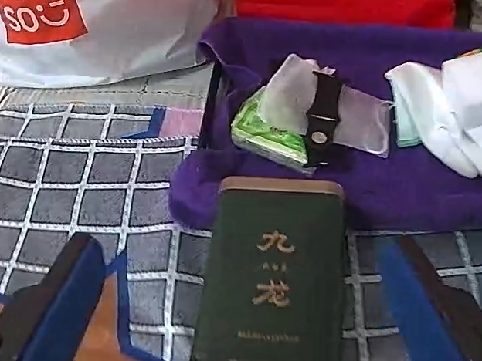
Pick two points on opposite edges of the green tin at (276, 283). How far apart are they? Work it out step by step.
Real size ≈ 7.9 cm
Edges: (203, 279), (344, 288)
Apparent size = √((344 - 203)² + (288 - 279)²) = 141 px
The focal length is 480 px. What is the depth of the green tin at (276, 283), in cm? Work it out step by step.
Depth = focal length × real size / apparent size = 480 × 7.9 / 141 = 26.9 cm
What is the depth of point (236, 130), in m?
0.379
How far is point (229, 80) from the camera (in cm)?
42.7
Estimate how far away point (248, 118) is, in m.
0.382
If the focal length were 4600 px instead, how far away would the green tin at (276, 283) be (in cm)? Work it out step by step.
Depth = focal length × real size / apparent size = 4600 × 7.9 / 141 = 257.7 cm
